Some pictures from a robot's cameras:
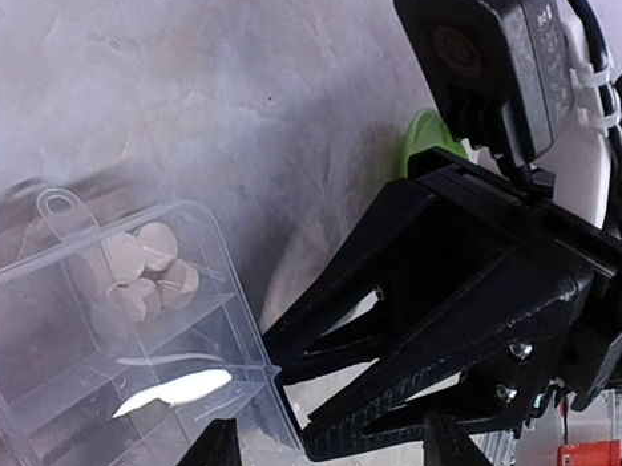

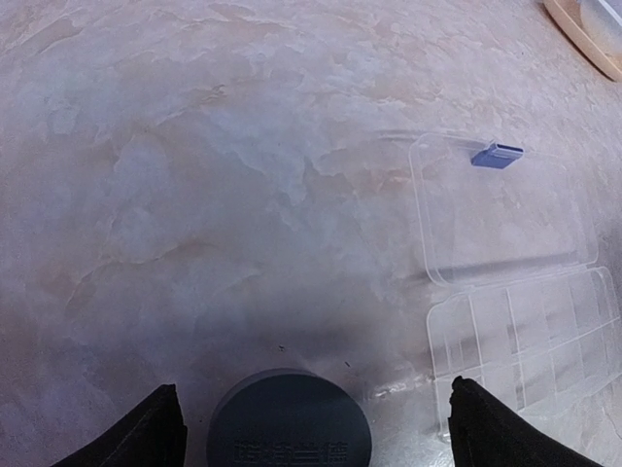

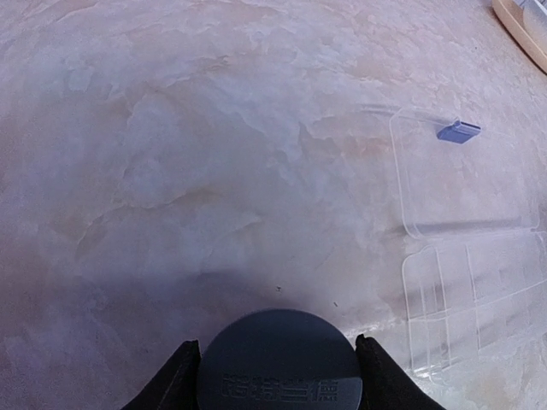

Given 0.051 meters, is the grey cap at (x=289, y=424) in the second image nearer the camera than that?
no
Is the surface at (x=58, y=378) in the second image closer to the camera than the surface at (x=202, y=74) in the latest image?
yes
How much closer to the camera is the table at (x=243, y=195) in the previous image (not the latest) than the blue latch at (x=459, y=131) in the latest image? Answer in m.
0.022 meters
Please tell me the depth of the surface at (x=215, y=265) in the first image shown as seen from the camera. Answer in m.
~0.137 meters
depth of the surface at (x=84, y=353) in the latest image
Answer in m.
~0.088 meters
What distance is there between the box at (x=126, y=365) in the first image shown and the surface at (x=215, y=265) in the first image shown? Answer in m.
~0.043 meters
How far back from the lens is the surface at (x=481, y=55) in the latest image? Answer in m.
~0.236 meters
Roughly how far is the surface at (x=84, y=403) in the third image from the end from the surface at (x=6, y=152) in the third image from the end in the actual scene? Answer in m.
~0.059 meters
